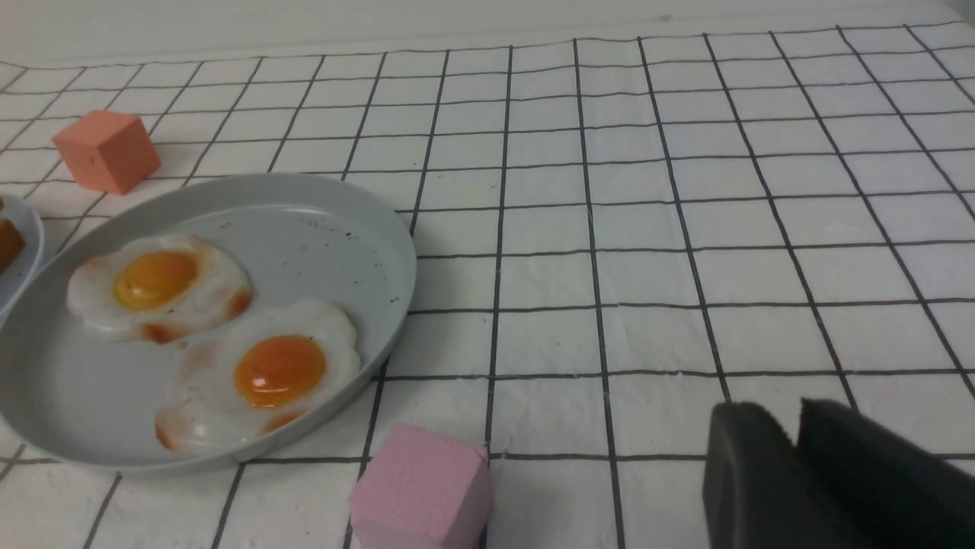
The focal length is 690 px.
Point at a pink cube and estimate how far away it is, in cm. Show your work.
Pixel: (420, 484)
Edge pixels: (356, 486), (492, 486)
Span in pixels = 492 - 356 = 136 px
True span ≈ 4.6 cm
Depth = focal length · true span / span in pixels = 690 · 4.6 / 136 = 23.3 cm
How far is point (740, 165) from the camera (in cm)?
39.0
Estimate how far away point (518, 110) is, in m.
0.451
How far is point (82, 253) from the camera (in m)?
0.348
